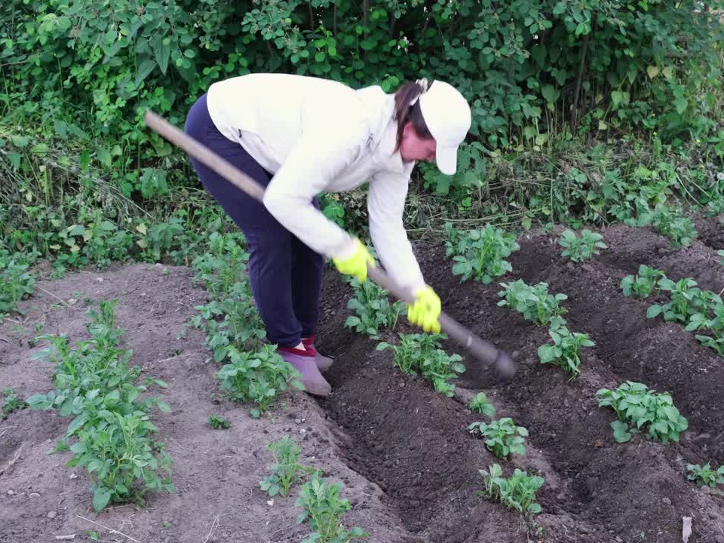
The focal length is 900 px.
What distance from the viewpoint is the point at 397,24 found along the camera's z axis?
590cm

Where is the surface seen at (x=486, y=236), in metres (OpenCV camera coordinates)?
(0.69, -0.19, 4.93)

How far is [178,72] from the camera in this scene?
5745 millimetres

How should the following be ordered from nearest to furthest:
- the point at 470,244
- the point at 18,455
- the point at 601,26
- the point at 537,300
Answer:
1. the point at 18,455
2. the point at 537,300
3. the point at 470,244
4. the point at 601,26

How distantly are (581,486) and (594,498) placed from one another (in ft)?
0.34

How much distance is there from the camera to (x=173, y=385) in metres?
3.96

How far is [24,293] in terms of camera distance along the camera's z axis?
5.02 metres

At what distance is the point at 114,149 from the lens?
5.89 meters

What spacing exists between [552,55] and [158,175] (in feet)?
8.98

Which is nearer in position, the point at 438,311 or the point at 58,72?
the point at 438,311

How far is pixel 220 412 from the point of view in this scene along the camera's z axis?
3776 mm

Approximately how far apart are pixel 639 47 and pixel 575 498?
12.5ft

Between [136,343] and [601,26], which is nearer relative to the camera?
[136,343]

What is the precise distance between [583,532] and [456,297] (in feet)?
6.64

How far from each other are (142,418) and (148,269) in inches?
89.5

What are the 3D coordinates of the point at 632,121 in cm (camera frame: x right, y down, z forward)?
(199, -110, 653)

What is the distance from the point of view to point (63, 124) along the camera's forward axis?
5935 mm

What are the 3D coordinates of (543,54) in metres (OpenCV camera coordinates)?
(1.22, -1.46, 5.98)

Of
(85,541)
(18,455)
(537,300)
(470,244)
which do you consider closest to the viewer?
(85,541)

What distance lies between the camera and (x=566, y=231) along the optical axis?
17.0ft

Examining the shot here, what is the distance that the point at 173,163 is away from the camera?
235 inches

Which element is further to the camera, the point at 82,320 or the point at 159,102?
the point at 159,102

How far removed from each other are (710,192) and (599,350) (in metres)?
2.45
